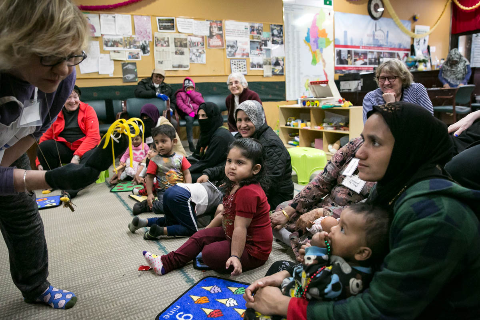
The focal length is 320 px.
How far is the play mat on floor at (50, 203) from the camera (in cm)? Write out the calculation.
Opposite edges: (37, 203), (60, 200)
Actual size ≈ 22.4 cm
Size in pixels = sqrt((60 - 37)^2 + (203 - 200)^2) = 23 px
Depth = focal length * actual size / size in pixels = 320 * 22.4 / 23 = 311.7 cm
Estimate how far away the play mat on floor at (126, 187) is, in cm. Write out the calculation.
Opposite edges: (111, 188), (142, 186)
Actual size ≈ 34.3 cm
Size in pixels = sqrt((142 - 111)^2 + (188 - 186)^2) = 31 px
Depth = focal length * actual size / size in pixels = 320 * 34.3 / 31 = 354.1 cm
